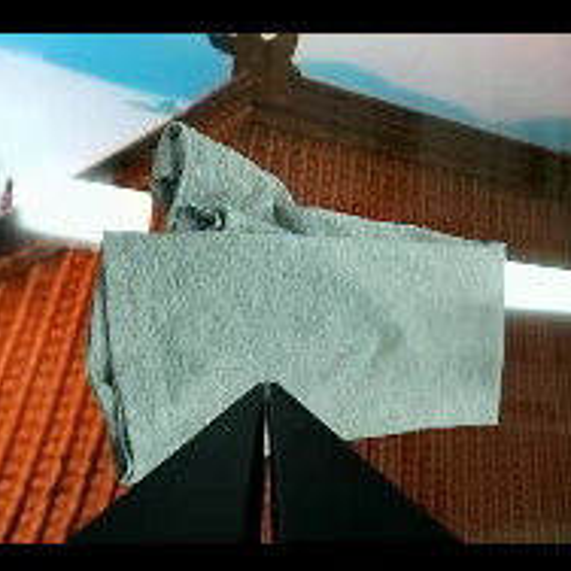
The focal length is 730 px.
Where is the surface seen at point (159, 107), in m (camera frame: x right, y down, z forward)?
(-0.076, -0.107, 0.439)

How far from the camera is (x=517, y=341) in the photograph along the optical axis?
0.586 m

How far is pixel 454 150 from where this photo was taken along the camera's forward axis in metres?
0.564

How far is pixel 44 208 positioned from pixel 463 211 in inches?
12.47

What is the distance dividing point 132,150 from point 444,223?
9.74 inches

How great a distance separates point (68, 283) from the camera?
1.325 ft

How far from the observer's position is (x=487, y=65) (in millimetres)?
589

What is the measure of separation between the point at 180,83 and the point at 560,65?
360 mm

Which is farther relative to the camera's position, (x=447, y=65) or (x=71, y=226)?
(x=447, y=65)

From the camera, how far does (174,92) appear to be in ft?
1.457

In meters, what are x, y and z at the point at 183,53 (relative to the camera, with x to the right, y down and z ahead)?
(-0.062, -0.143, 0.448)

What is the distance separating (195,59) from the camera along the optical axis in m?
0.452

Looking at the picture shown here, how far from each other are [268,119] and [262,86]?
0.072 feet

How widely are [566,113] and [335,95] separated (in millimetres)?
245

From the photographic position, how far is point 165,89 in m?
0.441

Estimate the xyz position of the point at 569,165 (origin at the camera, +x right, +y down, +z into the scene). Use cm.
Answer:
(24.3, -10.3, 63.5)

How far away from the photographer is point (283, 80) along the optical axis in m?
0.485

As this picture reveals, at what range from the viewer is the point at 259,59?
1.563ft
